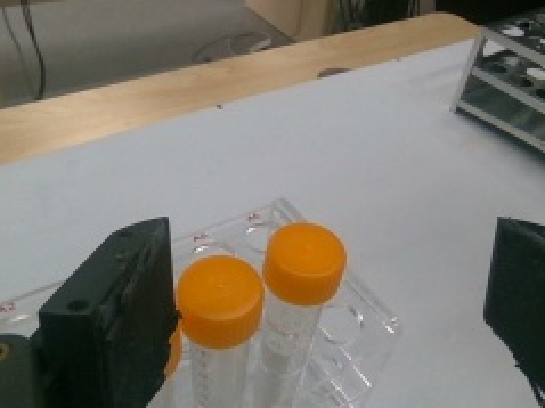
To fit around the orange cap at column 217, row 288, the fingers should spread 1.9 cm.
